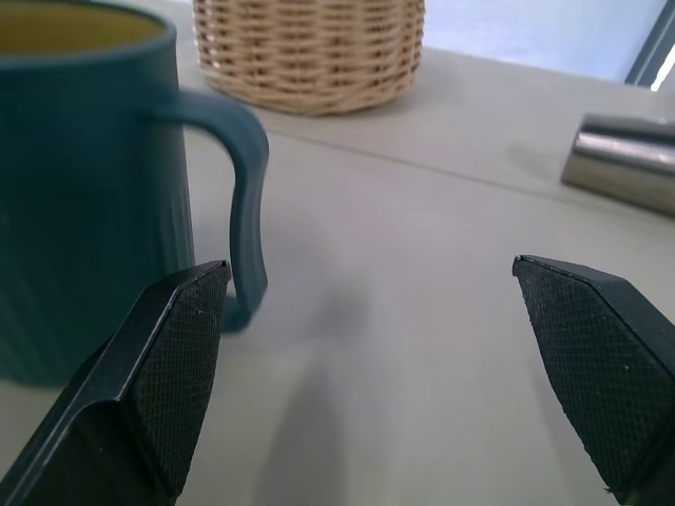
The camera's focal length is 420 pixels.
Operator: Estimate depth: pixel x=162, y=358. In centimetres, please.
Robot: Approximately 6.5 cm.
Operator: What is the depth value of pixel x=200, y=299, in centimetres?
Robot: Its depth is about 8.2 cm.
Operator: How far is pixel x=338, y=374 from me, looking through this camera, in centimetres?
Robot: Estimated at 14.2 cm.
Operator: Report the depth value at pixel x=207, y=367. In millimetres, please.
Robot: Around 81 mm.
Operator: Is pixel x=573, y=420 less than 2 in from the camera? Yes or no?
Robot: No
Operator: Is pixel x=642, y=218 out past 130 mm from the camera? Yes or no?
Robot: Yes
